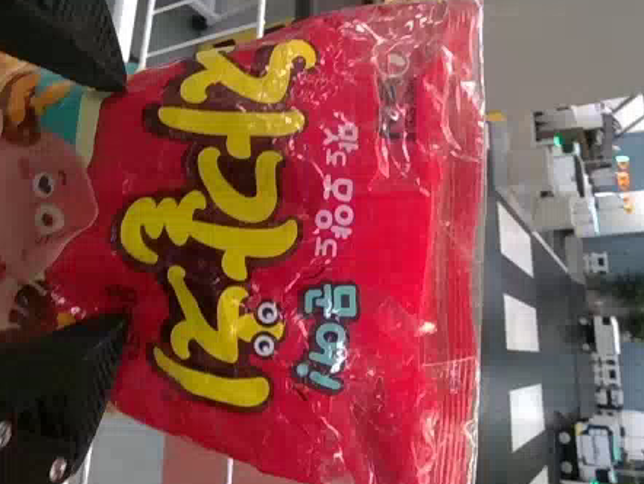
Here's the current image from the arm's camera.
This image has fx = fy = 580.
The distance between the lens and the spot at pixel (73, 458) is 15.2 cm.
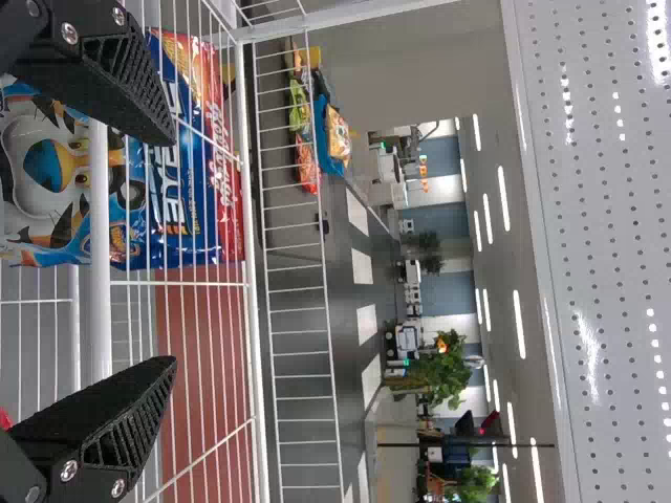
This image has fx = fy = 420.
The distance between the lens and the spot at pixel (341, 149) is 155.1 cm.
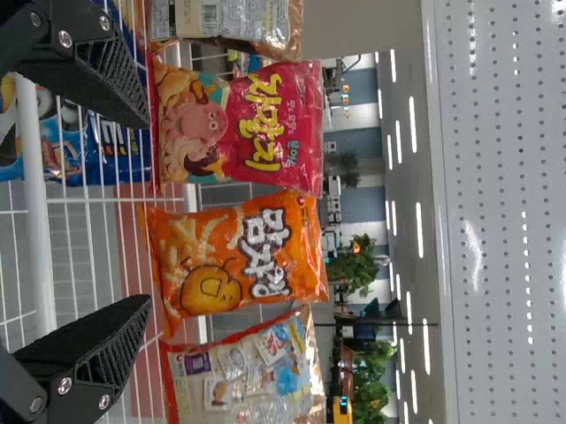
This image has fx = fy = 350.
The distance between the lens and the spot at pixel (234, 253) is 42.9 cm.
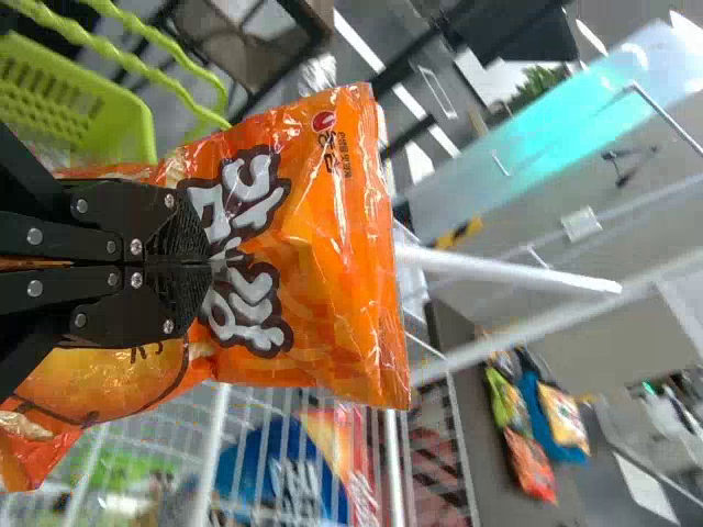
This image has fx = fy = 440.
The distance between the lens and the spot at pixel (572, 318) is 45.8 cm.
